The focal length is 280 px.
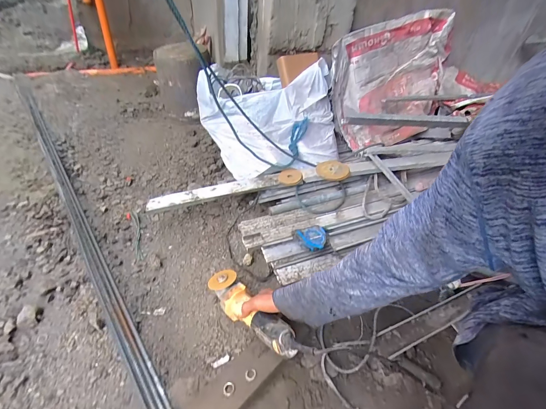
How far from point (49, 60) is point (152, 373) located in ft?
6.880

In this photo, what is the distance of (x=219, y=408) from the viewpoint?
0.502 metres

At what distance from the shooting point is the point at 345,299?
484 mm

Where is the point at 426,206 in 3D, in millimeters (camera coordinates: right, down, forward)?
(188, 3, 344)

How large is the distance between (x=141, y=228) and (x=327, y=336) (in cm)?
63.9

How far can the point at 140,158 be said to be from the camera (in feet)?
3.709

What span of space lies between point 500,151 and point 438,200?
0.085 metres

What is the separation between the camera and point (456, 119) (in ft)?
2.948

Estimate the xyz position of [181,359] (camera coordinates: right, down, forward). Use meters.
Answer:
(-0.205, 0.345, 0.622)

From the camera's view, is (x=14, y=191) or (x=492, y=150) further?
(x=14, y=191)

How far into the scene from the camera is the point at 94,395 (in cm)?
56.0

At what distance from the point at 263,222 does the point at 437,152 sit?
0.611 metres

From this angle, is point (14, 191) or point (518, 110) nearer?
point (518, 110)

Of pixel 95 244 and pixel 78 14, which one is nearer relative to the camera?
pixel 95 244

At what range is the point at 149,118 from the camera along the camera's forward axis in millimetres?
1343

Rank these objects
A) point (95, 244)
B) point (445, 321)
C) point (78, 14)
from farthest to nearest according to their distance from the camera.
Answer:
point (78, 14) > point (95, 244) > point (445, 321)

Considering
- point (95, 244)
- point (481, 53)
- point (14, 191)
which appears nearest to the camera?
point (95, 244)

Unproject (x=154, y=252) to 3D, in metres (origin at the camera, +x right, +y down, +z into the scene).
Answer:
(-0.352, 0.143, 0.827)

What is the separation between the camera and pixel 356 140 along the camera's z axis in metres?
1.108

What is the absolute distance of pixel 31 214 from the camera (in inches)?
34.77

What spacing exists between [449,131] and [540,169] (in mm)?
1018

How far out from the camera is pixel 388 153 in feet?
2.982

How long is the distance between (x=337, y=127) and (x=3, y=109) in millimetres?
1572
